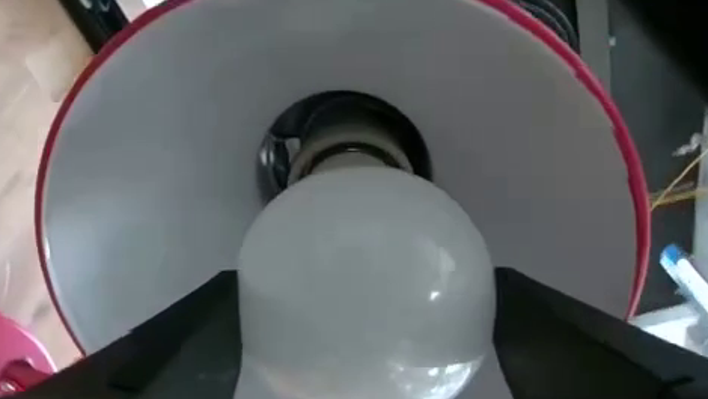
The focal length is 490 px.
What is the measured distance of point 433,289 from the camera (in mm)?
92

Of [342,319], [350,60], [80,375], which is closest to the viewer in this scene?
[80,375]

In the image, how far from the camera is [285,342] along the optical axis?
9.0 centimetres

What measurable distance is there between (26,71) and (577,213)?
457 millimetres

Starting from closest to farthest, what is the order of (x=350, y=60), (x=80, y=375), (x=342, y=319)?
(x=80, y=375), (x=342, y=319), (x=350, y=60)

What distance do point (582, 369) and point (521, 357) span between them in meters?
0.018

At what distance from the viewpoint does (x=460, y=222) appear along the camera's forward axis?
98 mm

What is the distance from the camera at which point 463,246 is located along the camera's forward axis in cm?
9.6

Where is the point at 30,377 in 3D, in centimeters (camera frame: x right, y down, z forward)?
(-20.4, 11.2, 28.9)

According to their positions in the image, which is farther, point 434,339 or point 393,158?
point 393,158

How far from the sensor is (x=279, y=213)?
0.096 meters

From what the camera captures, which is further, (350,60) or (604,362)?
(350,60)

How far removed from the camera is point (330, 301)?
3.56 inches

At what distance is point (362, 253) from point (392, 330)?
0.050ft

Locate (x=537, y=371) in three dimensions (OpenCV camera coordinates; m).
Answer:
(0.032, 0.030, 0.086)

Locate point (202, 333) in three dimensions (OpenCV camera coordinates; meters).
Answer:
(-0.024, 0.021, 0.076)

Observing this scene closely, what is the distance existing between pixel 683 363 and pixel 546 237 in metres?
0.057

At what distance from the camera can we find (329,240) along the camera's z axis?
0.093 metres

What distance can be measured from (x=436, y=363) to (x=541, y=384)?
0.018m

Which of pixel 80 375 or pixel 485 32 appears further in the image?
pixel 485 32

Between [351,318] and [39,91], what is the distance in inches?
17.33

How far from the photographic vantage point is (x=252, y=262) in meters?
0.094

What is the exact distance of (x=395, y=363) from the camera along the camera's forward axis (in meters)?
0.091
